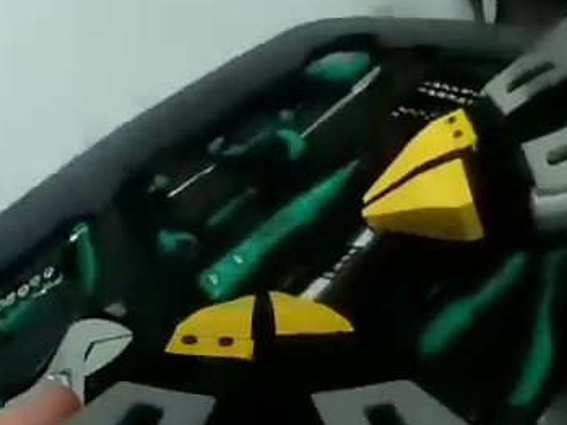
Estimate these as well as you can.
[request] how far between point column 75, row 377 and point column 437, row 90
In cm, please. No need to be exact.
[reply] Approximately 28 centimetres.
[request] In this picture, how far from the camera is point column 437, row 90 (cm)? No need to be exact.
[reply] Approximately 21 centimetres.
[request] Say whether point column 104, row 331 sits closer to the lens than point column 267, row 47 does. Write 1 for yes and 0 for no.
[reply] 1
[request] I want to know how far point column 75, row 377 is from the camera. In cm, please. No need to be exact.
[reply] Approximately 12 centimetres.
